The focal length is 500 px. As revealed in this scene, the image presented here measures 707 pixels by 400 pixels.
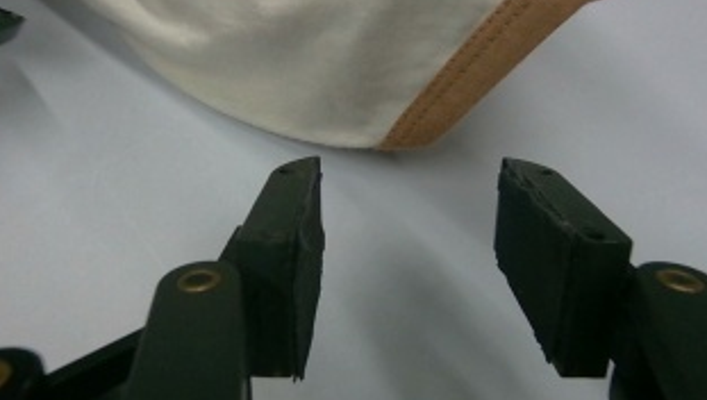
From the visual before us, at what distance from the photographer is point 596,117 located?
14.3cm

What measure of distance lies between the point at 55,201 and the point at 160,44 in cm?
5.3

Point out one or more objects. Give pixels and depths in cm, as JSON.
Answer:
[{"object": "tan hem", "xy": [508, 23], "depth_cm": 9.8}]

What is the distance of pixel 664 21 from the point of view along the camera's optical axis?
15.7 cm

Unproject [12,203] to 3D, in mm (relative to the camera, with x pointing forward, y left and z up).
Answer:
(140, 95, -1)

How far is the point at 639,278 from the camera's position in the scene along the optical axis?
6.6cm

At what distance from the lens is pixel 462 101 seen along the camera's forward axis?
114 millimetres

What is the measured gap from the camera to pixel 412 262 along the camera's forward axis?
0.419ft

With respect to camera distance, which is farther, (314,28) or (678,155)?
(678,155)

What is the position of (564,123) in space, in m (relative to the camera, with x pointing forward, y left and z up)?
(0.142, -0.062, 0.022)

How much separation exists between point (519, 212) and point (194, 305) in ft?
0.175

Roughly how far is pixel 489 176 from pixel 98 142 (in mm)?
114

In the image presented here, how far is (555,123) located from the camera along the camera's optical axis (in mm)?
143

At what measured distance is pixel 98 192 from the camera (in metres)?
0.141

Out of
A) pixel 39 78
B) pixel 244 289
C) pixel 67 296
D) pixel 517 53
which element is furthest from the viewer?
pixel 39 78

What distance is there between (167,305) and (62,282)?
0.276ft

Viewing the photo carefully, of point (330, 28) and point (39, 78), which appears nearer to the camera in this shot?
point (330, 28)

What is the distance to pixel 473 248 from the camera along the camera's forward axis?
0.421 feet
